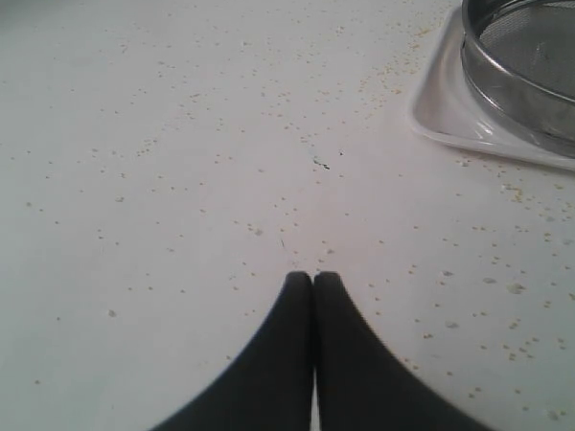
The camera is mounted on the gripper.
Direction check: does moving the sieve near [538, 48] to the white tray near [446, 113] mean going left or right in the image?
left
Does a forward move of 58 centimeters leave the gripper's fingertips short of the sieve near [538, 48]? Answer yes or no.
no
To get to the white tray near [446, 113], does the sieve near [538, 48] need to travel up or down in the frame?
down
